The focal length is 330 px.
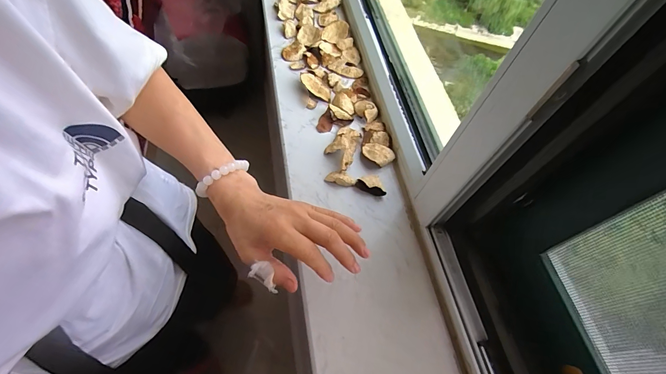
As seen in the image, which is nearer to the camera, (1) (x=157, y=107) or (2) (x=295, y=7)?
(1) (x=157, y=107)

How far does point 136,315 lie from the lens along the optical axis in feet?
1.29

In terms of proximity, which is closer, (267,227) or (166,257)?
(267,227)

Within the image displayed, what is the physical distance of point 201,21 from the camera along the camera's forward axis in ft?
4.20

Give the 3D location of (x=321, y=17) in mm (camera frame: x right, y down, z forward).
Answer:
(-23, -325, 629)

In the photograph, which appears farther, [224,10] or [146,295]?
[224,10]

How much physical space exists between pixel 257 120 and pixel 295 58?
1.27m

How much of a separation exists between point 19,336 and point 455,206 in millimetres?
419

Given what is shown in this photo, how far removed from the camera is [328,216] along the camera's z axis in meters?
0.33

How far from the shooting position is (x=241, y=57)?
4.215 ft

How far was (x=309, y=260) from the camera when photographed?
0.31 meters

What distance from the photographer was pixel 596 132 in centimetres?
24.8

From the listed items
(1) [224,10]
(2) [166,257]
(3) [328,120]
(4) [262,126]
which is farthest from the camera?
(4) [262,126]

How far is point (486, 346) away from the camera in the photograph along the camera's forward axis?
339mm

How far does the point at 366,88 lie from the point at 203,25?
1.03 metres

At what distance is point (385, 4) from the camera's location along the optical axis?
0.69m

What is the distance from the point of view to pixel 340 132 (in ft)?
1.57

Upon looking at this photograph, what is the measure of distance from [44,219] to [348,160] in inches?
12.47

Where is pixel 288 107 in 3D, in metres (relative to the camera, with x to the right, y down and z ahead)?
(-0.067, -0.120, 0.496)

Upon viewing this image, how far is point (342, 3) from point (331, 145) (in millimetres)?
353

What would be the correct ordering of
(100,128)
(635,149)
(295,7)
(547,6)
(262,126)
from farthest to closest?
(262,126)
(295,7)
(100,128)
(635,149)
(547,6)

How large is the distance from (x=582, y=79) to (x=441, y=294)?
0.26 meters

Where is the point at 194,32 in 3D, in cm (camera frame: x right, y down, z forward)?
(-53.4, -59.4, 126.6)
